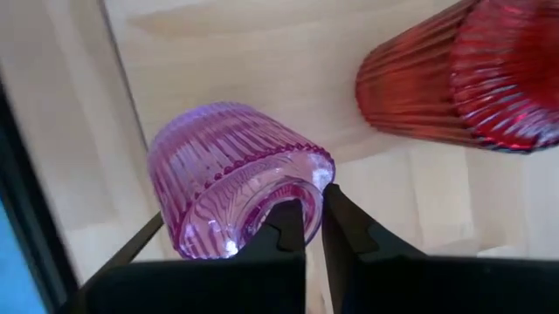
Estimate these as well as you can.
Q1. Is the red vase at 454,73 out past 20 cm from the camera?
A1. no

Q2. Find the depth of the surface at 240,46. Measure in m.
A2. 0.160 m

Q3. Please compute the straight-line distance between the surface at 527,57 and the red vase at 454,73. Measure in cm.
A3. 1.7 cm

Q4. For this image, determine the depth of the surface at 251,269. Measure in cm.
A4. 3.6 cm

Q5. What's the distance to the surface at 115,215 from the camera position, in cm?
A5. 21.3 cm

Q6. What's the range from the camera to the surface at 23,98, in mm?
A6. 196 mm

